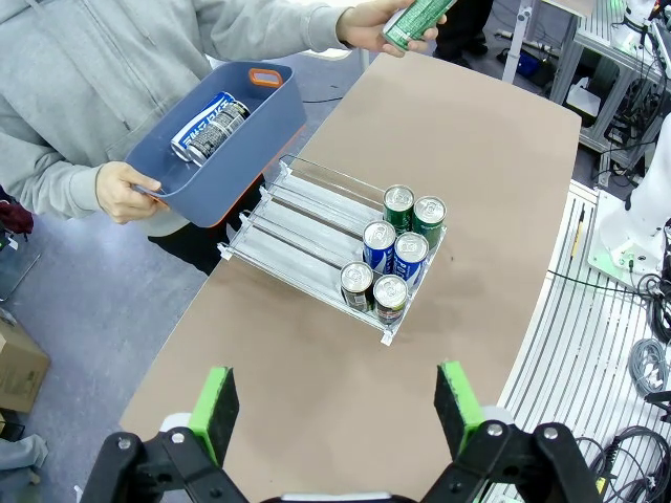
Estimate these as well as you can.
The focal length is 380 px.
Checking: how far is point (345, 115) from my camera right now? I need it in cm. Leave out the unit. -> 88.3
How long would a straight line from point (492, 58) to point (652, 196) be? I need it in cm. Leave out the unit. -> 206.3
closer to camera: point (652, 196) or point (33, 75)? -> point (33, 75)
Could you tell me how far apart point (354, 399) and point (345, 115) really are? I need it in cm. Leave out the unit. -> 64.8
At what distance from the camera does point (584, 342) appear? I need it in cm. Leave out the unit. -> 72.0
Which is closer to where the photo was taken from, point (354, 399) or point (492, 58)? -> point (354, 399)
